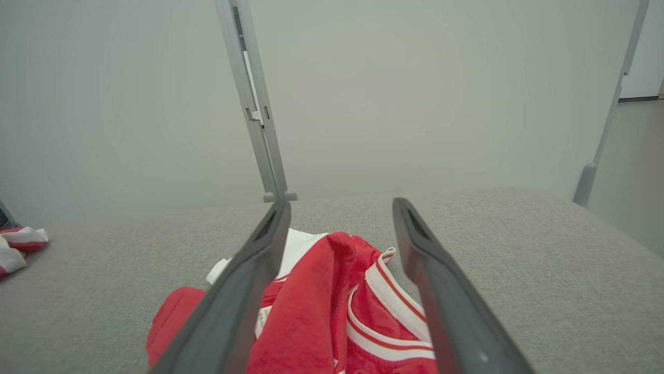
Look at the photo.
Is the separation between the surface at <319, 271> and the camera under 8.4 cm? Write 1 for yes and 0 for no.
0
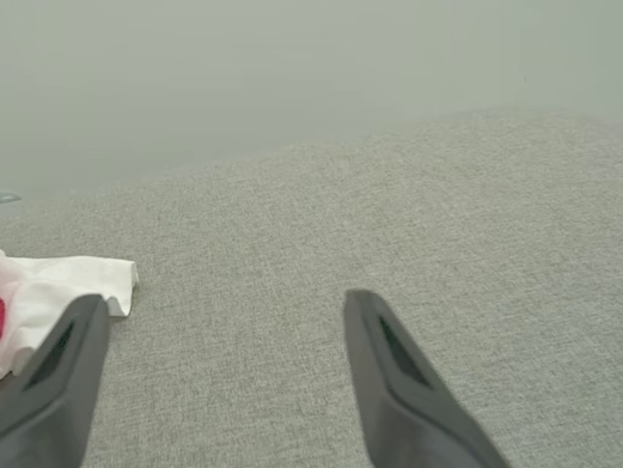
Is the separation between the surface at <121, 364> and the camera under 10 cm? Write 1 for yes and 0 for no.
0
